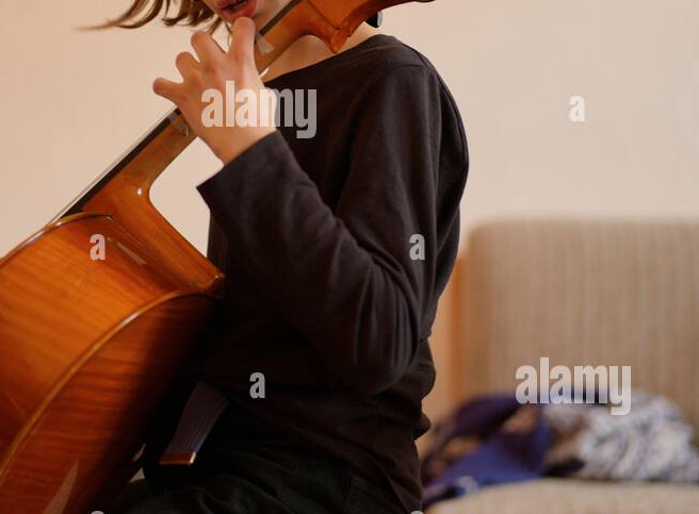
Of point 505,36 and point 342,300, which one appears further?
point 505,36

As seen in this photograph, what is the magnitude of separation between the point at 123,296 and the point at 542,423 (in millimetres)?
1281

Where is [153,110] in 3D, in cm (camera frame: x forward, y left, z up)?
(244, 40, 30)

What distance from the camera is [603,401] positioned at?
219cm

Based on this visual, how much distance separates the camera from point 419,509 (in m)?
1.05

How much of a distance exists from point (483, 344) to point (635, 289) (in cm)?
30

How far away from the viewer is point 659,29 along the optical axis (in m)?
2.41

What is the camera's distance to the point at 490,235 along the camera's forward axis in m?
2.34

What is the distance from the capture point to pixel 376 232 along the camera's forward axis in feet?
3.01

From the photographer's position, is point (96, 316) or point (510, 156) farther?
point (510, 156)

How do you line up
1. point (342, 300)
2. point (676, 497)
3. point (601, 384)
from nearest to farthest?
point (342, 300) < point (676, 497) < point (601, 384)

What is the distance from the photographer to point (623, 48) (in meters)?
2.42

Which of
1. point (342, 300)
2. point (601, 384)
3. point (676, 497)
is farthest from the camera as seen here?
point (601, 384)

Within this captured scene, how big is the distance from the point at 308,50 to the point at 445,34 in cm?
133

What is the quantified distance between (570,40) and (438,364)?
704 mm

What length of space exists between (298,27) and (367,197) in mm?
185

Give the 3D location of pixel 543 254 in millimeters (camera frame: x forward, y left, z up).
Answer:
(2319, -368, 6)

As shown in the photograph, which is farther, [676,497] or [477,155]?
[477,155]

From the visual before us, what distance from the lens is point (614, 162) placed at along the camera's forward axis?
2436mm

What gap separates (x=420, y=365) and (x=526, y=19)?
4.92 ft

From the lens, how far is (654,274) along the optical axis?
2.30m

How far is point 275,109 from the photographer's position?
1.03 m

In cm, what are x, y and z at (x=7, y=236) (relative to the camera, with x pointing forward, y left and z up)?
(246, 71, 4)
